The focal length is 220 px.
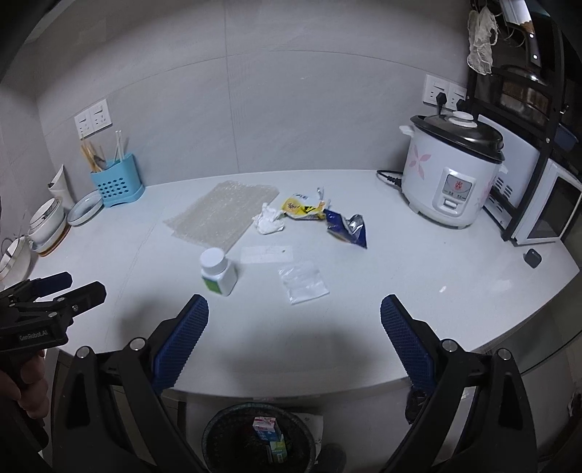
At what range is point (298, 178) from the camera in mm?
588

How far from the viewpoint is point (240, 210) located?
48.1 cm

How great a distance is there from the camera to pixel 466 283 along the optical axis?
329 mm

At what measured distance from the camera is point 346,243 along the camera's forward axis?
1.347 ft

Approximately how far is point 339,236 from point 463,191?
0.275 metres

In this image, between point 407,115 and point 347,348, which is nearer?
point 347,348

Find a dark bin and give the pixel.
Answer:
(258, 440)

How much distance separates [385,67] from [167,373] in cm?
65.5

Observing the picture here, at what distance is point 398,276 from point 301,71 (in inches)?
19.49

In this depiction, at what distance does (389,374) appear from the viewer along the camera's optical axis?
235 mm

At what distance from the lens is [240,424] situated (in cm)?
49.8

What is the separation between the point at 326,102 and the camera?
19.13 inches

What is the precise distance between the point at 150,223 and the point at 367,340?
522 mm

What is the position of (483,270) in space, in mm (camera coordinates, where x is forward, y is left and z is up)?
(347, -395, -70)

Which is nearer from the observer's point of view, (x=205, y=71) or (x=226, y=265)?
(x=226, y=265)

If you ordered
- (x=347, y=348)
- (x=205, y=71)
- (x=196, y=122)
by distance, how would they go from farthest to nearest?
1. (x=196, y=122)
2. (x=205, y=71)
3. (x=347, y=348)

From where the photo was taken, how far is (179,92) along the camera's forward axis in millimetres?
425

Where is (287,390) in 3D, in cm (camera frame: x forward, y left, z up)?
(22.7, 1.1, -18.7)
